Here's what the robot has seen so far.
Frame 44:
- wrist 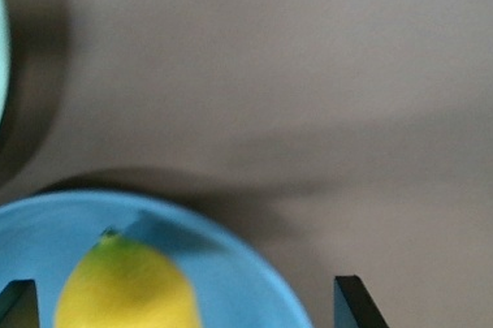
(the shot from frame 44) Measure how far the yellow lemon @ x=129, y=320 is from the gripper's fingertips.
4.3 cm
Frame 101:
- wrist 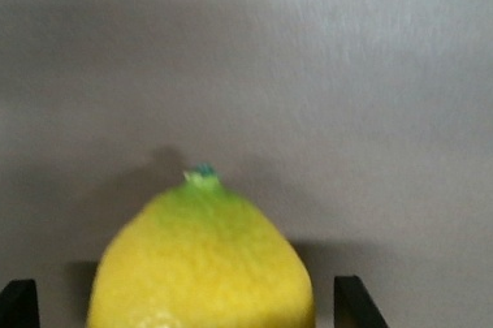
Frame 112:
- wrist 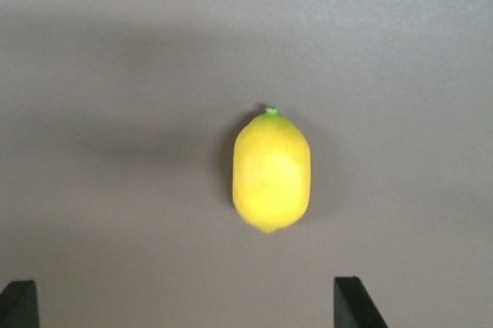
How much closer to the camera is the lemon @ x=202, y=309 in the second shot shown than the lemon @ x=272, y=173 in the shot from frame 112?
23.1 cm
